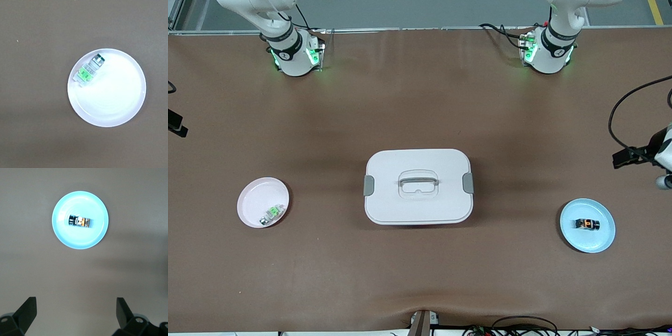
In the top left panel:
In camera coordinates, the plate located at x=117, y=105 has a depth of 60.5 cm.
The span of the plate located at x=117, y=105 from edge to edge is 18.7 cm.
